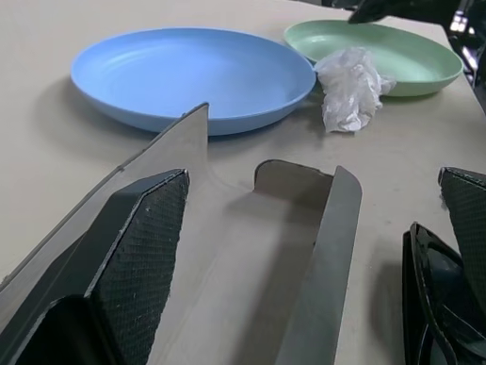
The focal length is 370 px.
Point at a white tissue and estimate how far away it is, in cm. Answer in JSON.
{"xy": [350, 80], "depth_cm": 28.0}
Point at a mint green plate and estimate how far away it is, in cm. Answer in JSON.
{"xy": [424, 67], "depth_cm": 42.2}
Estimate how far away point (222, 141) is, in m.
0.26
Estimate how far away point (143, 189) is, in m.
0.08
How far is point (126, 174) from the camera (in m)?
0.13
